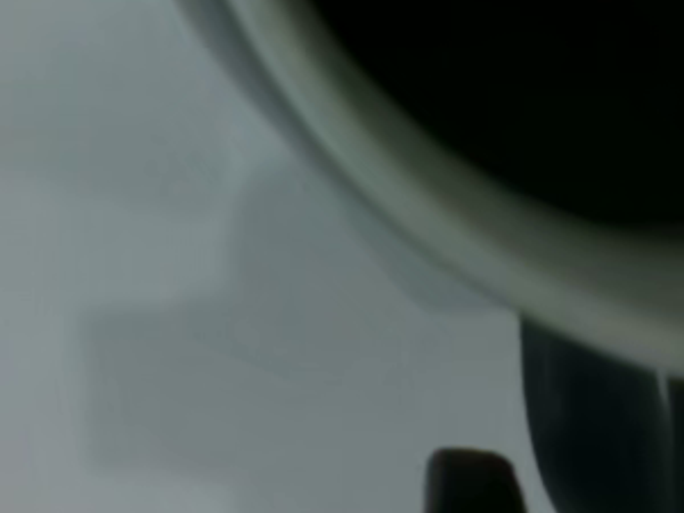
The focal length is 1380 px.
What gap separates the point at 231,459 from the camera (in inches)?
7.68

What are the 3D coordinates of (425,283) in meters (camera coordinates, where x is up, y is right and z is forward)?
(-0.004, 0.011, 0.191)

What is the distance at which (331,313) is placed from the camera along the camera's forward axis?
0.191 metres

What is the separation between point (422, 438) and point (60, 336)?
0.172 ft

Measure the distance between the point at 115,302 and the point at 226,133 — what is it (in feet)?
0.091

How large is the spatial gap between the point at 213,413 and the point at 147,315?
17 millimetres

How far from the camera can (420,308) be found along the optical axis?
0.629 ft

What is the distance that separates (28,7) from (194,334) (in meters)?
0.049

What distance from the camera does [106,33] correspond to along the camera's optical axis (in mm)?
176

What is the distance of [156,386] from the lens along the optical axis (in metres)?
0.191

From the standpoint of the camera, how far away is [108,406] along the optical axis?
191 millimetres

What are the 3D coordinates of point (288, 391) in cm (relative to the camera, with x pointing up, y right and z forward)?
(-1.9, -0.7, 19.3)

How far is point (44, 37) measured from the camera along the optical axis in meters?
0.176

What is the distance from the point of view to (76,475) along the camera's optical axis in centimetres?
19.3

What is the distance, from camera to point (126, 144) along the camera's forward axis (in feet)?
0.593

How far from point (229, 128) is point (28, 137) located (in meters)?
0.026

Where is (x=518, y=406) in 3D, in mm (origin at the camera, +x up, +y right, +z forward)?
(-21, 25, 197)
